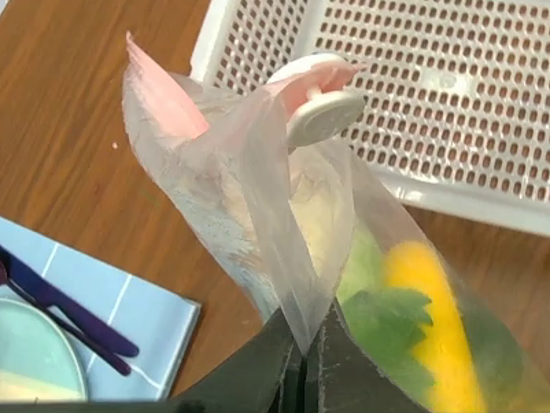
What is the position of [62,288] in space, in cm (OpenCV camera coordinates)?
(-19.2, 7.5, 51.3)

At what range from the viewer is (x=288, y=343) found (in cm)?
10.6

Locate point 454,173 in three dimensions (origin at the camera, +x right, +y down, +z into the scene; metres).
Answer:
(0.149, -0.027, 0.429)

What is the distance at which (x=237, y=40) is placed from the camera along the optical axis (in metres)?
0.421

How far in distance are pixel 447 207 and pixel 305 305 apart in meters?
0.228

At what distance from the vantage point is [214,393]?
0.272 ft

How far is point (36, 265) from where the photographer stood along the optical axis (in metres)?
0.527

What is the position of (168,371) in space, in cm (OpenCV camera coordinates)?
(-8.8, 13.7, 45.7)

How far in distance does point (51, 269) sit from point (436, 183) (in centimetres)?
36.0

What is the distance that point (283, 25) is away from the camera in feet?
1.528

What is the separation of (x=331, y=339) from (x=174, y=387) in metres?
0.388

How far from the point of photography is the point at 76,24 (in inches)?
23.02

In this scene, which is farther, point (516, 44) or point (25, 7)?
point (25, 7)

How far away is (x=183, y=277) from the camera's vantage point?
484mm

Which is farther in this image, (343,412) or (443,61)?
(443,61)

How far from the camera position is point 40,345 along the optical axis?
49.8 cm

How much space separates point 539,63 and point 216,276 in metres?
0.332

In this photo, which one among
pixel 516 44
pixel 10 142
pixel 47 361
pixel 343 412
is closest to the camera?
pixel 343 412

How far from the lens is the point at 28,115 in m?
0.574

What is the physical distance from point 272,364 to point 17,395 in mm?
476

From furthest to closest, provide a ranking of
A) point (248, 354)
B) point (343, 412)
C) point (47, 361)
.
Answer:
point (47, 361) → point (248, 354) → point (343, 412)

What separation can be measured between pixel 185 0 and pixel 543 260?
1.375 ft

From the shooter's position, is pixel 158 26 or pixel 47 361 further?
pixel 158 26
